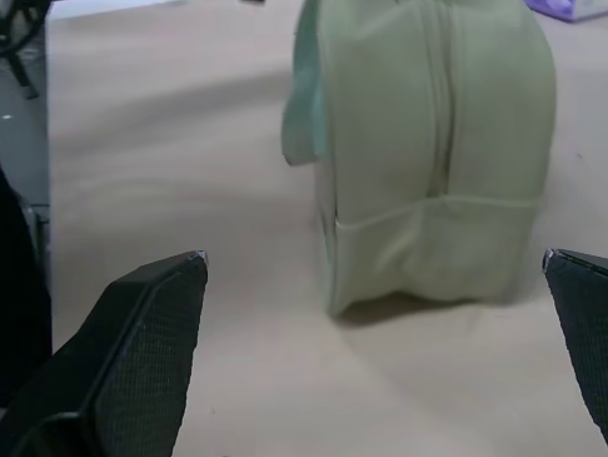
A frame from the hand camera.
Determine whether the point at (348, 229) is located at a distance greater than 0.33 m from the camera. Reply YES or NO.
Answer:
NO
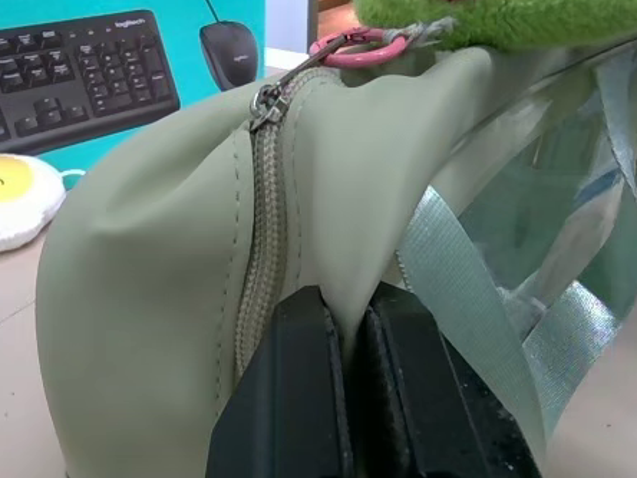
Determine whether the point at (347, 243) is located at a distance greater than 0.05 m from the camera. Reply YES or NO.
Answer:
YES
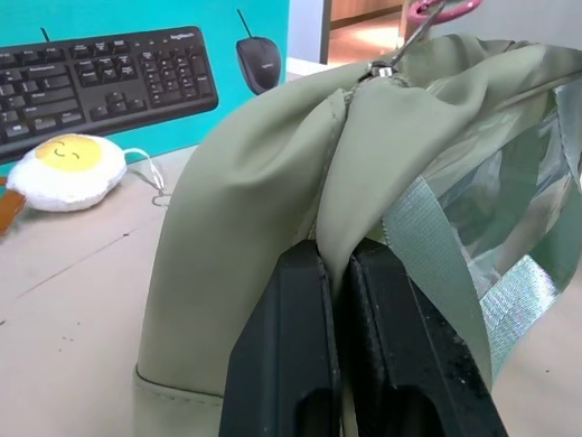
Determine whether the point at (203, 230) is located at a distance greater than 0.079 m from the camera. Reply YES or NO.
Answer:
YES
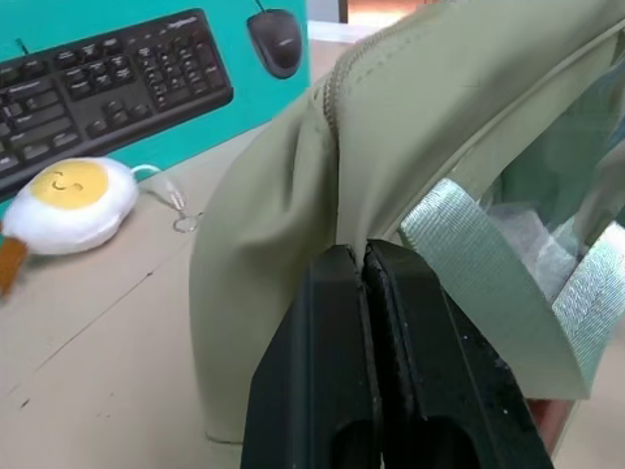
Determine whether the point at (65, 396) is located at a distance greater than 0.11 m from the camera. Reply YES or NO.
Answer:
YES
